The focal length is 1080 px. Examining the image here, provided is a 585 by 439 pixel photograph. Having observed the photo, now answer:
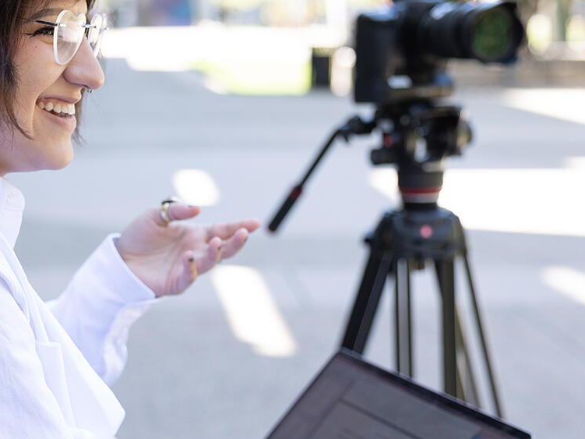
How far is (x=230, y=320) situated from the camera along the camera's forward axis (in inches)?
210

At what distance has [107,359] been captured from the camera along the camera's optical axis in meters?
1.93

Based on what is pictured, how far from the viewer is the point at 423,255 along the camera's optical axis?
2486 mm

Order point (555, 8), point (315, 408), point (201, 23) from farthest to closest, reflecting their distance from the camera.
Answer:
point (201, 23) → point (555, 8) → point (315, 408)

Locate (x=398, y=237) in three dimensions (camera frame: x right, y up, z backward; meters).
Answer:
(0.24, -0.04, -2.48)

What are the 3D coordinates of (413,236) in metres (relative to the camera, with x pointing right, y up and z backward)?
(0.27, -0.04, -2.46)

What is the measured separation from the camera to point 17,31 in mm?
1378

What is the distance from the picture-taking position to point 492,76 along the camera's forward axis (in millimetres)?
21216

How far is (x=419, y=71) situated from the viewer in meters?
2.47

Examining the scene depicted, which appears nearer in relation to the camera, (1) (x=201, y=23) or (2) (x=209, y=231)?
(2) (x=209, y=231)

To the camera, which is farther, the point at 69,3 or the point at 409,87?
the point at 409,87

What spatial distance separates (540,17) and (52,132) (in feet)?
177

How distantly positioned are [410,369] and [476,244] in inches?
179

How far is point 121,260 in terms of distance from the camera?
6.47 feet

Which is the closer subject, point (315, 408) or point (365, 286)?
point (315, 408)

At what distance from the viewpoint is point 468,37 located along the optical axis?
7.34 ft

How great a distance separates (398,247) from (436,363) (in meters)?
2.36

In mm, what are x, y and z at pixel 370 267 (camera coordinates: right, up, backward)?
(184, -113, -2583)

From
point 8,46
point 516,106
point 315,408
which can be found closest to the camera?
point 8,46

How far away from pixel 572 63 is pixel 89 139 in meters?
13.1

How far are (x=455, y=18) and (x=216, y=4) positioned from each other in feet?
185

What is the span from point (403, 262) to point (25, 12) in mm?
1460

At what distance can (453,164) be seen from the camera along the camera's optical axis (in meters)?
9.98
